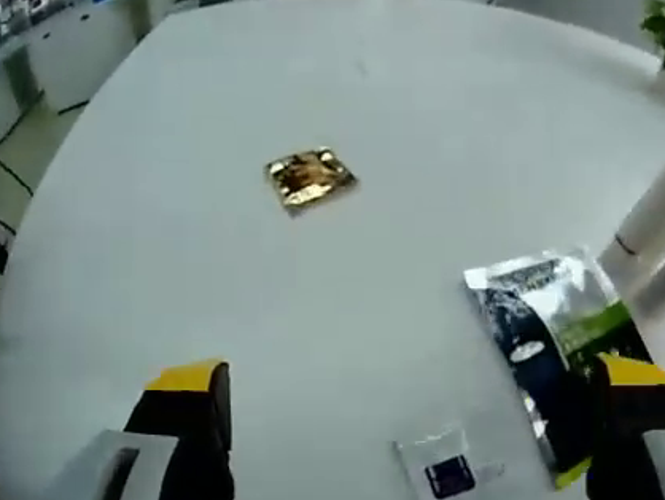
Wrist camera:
the depth at the green-and-black sachet near (556, 339)? Tell me briefly.
Answer: The camera is 18.0 centimetres from the green-and-black sachet near (556, 339).
Give me the depth of the gold packet near (311, 177). Tell me briefly.
Answer: Roughly 27.7 centimetres.
From the camera, how far is the spot at pixel (134, 86)? Tell me briefly.
Answer: Maybe 41.5 centimetres.
depth from camera for the spot at pixel (307, 341)
Tell me briefly.
Answer: I'd estimate 19.7 centimetres.
